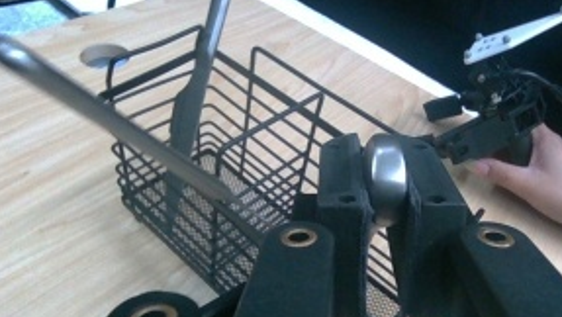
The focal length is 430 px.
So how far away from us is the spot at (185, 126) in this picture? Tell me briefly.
I'd estimate 11.3 in.
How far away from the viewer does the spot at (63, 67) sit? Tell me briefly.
It's about 18.1 in away.
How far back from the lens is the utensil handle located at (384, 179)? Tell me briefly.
It's roughly 3.4 in from the lens.
